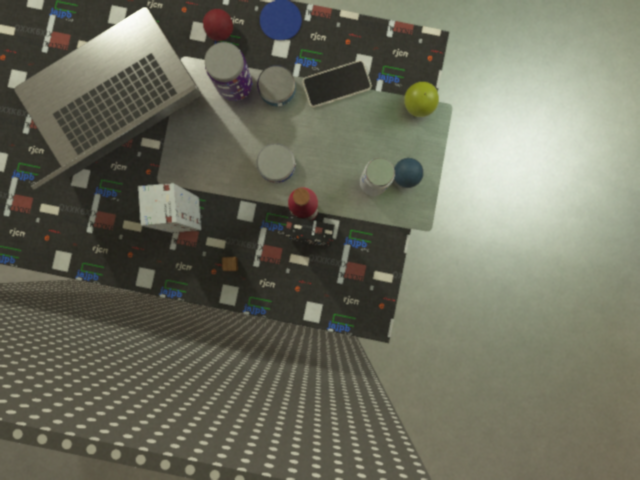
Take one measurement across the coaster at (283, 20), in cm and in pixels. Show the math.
True span ~ 9.2 cm
Endpoints: (260, 20), (300, 20)
Apparent span = 300 - 260 = 40 px
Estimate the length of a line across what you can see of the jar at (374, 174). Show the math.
True span ~ 5.8 cm
Endpoints: (365, 167), (388, 185)
Apparent span = sqrt((388 - 365)**2 + (185 - 167)**2) = 29 px
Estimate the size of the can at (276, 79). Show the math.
True span ~ 8.9 cm
Endpoints: (276, 65), (276, 105)
Apparent span = 105 - 65 = 40 px
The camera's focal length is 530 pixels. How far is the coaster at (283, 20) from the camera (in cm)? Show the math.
Depth = focal length * true span / apparent span = 530 * 9.2 / 40 = 121.9 cm
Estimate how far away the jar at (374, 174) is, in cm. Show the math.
Depth = focal length * true span / apparent span = 530 * 5.8 / 29 = 106.0 cm
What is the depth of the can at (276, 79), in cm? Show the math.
Depth = focal length * true span / apparent span = 530 * 8.9 / 40 = 117.9 cm
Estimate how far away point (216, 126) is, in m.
1.211
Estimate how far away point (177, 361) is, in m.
1.050
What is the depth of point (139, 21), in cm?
121.1
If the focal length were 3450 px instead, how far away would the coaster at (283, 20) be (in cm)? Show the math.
Depth = focal length * true span / apparent span = 3450 * 9.2 / 40 = 793.5 cm
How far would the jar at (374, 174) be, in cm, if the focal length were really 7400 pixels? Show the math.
Depth = focal length * true span / apparent span = 7400 * 5.8 / 29 = 1480.0 cm
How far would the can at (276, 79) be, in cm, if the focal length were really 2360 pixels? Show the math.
Depth = focal length * true span / apparent span = 2360 * 8.9 / 40 = 525.1 cm
